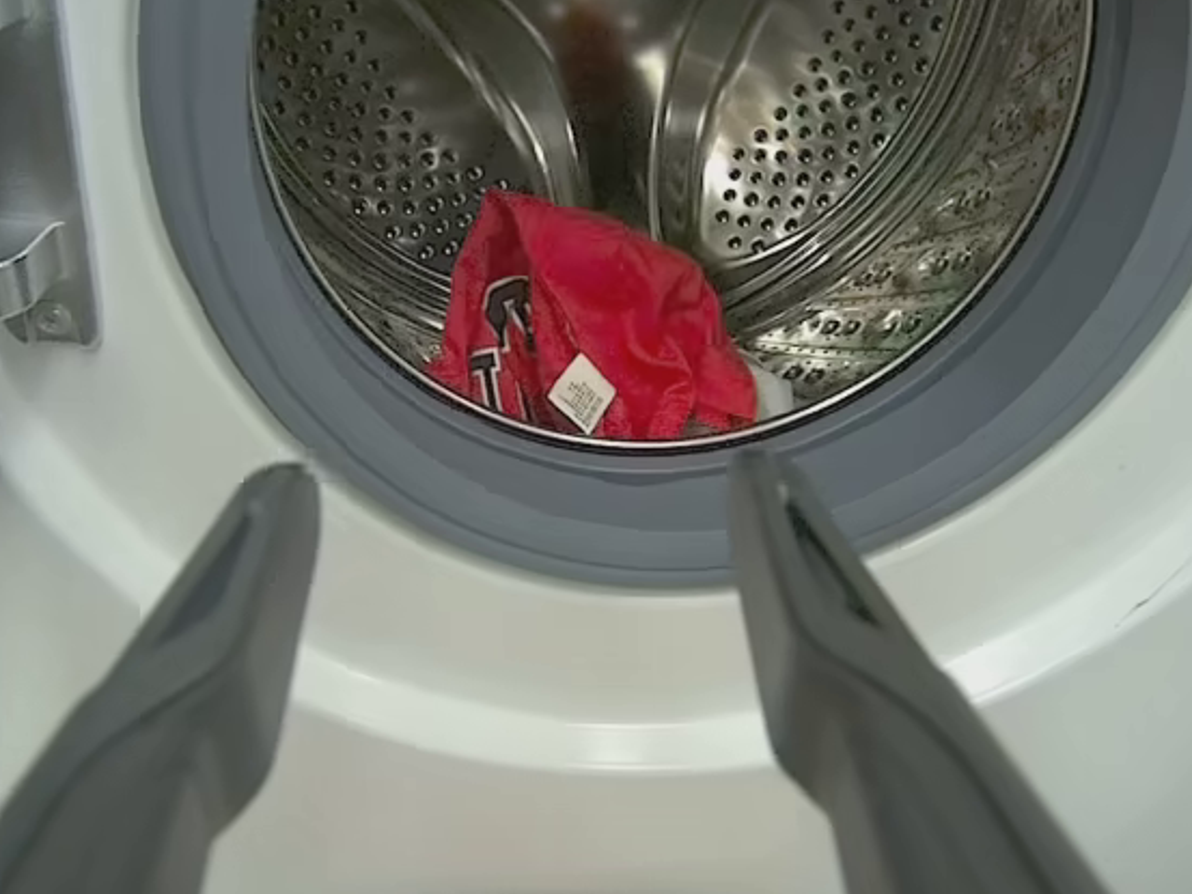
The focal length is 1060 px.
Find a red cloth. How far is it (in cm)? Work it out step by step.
Pixel: (567, 287)
Opposite edges: (453, 290), (747, 366)
Span in the image = sqrt((747 - 453)^2 + (366 - 290)^2) = 304 px
Physical span ≈ 14.0 cm
Distance = focal length * physical span / span in the image = 1060 * 14.0 / 304 = 48.8 cm
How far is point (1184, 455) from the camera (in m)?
0.37
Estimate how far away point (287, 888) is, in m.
0.41
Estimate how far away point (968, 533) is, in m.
0.38
